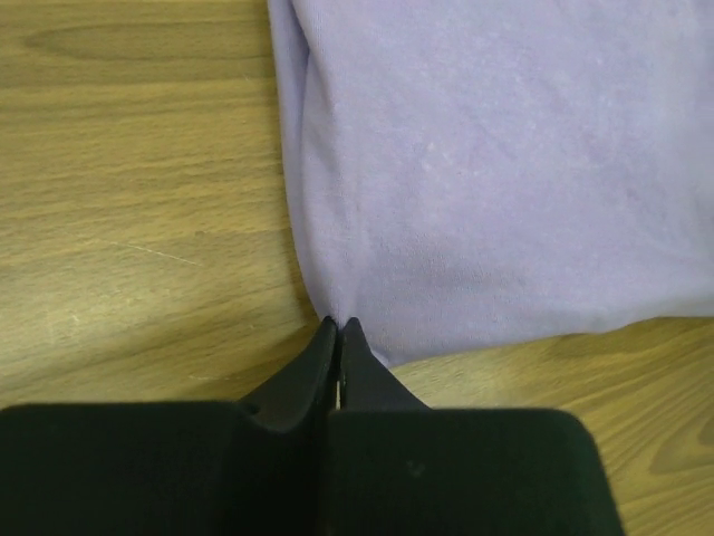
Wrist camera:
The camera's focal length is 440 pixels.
<question>Which lies at the greater depth: point <158, 213> or point <455, 120>? Tell me briefly.</question>
<answer>Point <455, 120>, it's more distant.</answer>
<question>Compute the norm of the vector from point <264, 329> to point <433, 25>. Tell me briefly.</question>
<answer>~13.8 centimetres</answer>
<question>checking depth order, point <264, 329> or point <433, 25> nearer the camera? Tell me briefly.</question>
<answer>Looks like point <264, 329>.</answer>
<question>How far off is point <675, 506> from whoever took this picture? Tell me briefly.</question>
<answer>Maybe 20.0 centimetres.</answer>
<question>Check which of point <606, 130> and point <306, 42> is farther from the camera. Tell me briefly.</question>
<answer>My answer is point <606, 130>.</answer>
